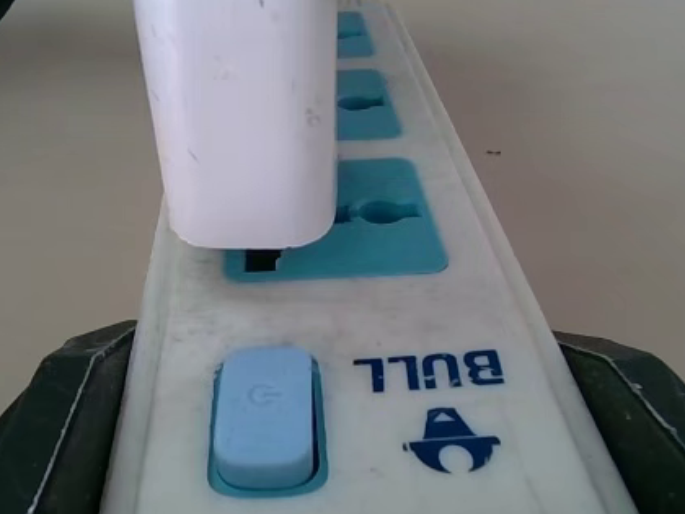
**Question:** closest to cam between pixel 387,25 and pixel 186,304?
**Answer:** Pixel 186,304, it seems.

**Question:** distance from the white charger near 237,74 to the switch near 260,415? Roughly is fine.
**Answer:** My estimate is 4cm.

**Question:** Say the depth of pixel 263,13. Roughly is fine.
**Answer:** Approximately 7cm.

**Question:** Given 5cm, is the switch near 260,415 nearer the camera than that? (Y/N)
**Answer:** N

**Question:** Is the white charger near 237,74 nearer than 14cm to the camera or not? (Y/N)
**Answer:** Y

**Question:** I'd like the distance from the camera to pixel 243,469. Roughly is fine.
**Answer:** 6cm.

